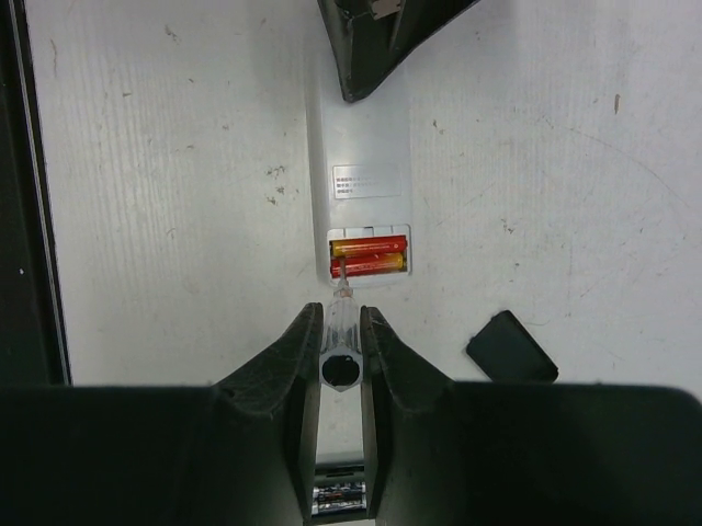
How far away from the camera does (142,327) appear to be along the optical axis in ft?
0.78

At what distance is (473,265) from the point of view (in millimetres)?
279

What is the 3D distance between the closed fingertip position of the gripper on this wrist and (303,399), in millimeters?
74

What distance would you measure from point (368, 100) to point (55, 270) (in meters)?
0.19

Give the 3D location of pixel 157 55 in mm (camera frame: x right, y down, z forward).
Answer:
(-100, -107, 222)

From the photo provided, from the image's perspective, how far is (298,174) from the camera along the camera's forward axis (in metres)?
0.25

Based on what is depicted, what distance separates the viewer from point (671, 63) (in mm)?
291

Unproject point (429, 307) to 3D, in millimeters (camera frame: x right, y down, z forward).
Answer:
(51, 29, 276)

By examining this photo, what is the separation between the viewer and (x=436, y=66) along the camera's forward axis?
255mm

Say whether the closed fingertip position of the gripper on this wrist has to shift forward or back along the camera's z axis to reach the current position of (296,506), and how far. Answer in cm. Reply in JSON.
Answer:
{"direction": "back", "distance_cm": 7.4}

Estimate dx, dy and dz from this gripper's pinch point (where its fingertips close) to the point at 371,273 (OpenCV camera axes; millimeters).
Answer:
(16, -12, 100)

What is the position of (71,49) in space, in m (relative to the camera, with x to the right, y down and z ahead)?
(-0.139, -0.106, 0.214)

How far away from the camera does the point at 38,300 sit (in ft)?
0.74

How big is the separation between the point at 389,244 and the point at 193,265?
0.11 meters

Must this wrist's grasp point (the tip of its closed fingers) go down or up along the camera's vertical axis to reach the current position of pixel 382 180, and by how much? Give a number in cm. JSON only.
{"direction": "up", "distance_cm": 6.5}

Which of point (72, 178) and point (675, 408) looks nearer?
point (675, 408)

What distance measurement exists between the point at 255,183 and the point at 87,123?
8.9 cm

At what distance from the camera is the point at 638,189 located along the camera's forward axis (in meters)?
0.30

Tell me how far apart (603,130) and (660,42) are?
0.07 meters

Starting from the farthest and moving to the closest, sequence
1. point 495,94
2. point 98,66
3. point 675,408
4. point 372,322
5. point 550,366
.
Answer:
point 550,366 > point 495,94 > point 98,66 > point 372,322 > point 675,408

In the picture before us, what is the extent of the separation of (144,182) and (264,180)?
6.4 cm

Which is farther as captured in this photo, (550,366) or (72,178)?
(550,366)

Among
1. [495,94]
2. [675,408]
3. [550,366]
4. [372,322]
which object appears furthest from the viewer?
[550,366]

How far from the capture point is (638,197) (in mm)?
300

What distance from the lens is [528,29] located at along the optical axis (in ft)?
0.87

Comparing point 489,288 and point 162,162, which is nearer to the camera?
point 162,162

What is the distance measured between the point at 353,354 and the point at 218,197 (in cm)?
15.2
